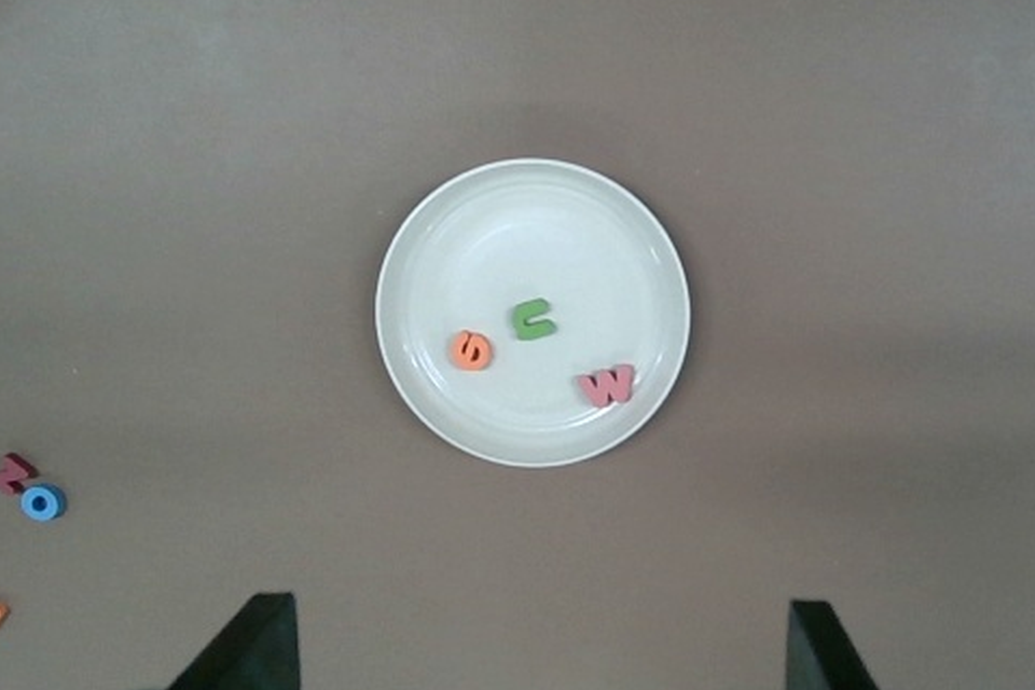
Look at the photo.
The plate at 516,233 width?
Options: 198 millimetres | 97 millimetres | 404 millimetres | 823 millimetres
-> 198 millimetres
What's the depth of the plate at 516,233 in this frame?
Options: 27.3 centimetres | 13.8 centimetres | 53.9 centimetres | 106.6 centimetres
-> 53.9 centimetres
